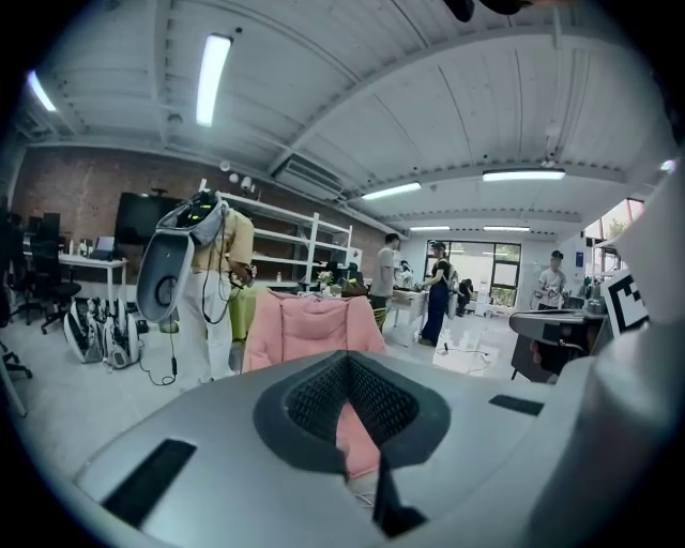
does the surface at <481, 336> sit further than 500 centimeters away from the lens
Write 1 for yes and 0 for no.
0
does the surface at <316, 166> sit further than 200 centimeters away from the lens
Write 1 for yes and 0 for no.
1
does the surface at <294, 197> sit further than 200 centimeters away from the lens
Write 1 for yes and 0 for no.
1
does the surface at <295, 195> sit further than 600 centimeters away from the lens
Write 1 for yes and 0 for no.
0
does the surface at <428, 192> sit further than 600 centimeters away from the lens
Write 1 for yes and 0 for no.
0
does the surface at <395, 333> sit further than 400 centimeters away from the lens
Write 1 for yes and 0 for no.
0
